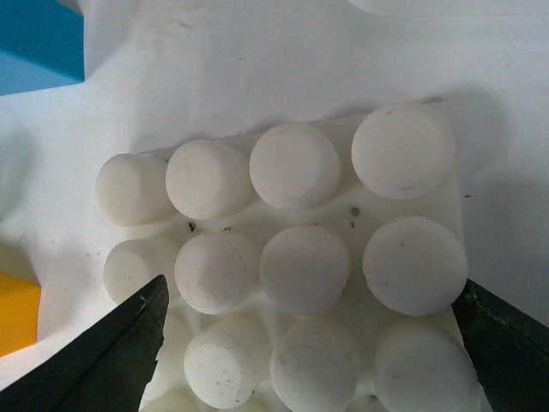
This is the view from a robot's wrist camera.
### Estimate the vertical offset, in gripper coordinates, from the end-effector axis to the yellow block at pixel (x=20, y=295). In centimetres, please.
Move the gripper 5.1 cm down.

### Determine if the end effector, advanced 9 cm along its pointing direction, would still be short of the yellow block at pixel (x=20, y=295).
no

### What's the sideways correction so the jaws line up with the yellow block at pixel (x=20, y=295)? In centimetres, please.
Looks like 13.4 cm to the left.

